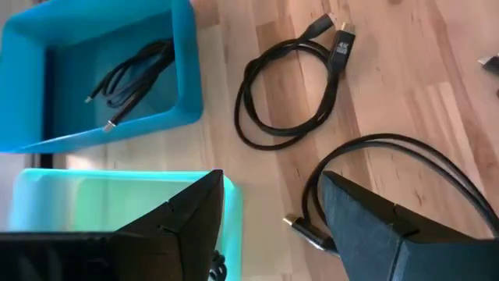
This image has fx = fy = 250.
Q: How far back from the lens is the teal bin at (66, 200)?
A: 33.3 centimeters or so.
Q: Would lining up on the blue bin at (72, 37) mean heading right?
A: no
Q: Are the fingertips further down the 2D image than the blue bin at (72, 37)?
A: Yes.
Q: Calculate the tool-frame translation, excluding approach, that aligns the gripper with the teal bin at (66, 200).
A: Aligning the claw with the teal bin at (66, 200) in gripper coordinates takes 25.7 centimeters left and 13.0 centimeters down.
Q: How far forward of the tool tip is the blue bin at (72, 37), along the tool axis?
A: Estimated 30.3 centimeters.
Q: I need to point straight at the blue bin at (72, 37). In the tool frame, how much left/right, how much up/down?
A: The gripper should go 27.7 centimeters left and 7.5 centimeters up.
